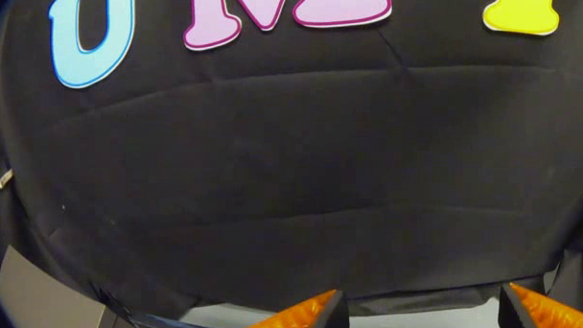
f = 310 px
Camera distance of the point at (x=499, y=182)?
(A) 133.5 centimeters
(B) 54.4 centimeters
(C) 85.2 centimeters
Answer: (B) 54.4 centimeters
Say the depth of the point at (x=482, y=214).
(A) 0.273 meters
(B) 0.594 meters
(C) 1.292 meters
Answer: (B) 0.594 meters
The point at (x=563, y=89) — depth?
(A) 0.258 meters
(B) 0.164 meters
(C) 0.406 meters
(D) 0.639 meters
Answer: (C) 0.406 meters
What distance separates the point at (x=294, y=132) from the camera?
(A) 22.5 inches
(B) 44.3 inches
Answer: (A) 22.5 inches
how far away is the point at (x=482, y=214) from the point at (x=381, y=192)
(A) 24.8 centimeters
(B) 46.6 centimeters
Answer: (A) 24.8 centimeters
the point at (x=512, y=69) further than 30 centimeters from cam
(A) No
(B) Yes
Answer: (B) Yes
